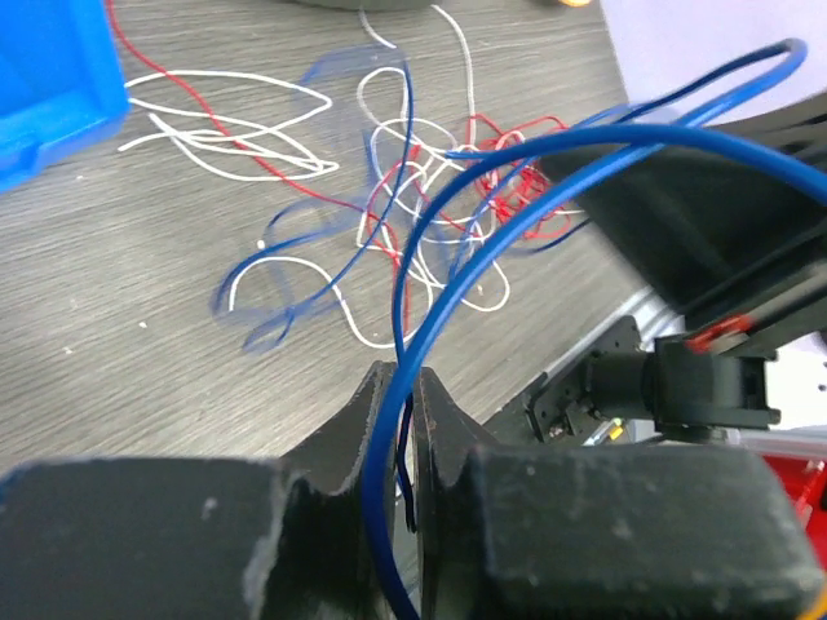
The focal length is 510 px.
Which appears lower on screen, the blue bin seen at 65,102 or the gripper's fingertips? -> the gripper's fingertips
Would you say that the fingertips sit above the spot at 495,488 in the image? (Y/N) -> Y
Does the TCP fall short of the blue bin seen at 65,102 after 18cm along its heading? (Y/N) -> N
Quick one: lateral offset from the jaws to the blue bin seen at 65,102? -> 13.4cm to the left
